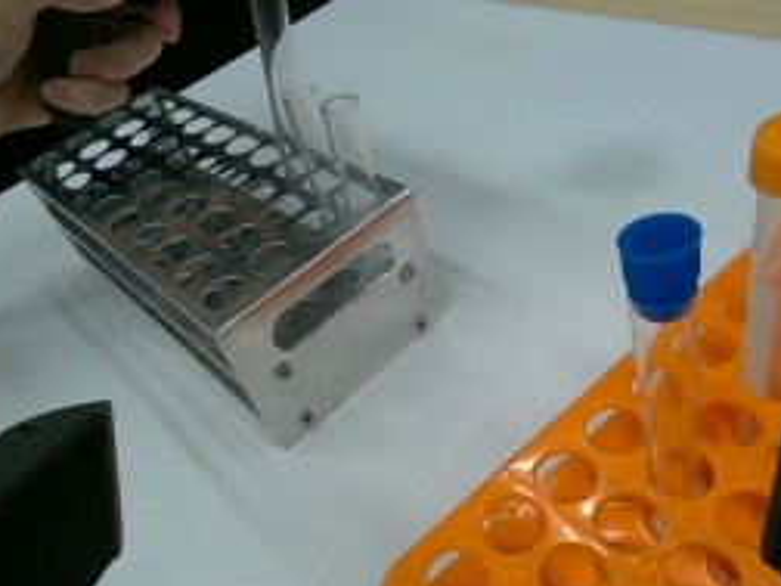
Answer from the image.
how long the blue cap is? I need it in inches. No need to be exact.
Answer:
Around 1 inch.
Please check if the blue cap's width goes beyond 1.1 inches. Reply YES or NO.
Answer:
NO.
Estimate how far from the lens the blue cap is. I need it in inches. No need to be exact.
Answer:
Around 5 inches.
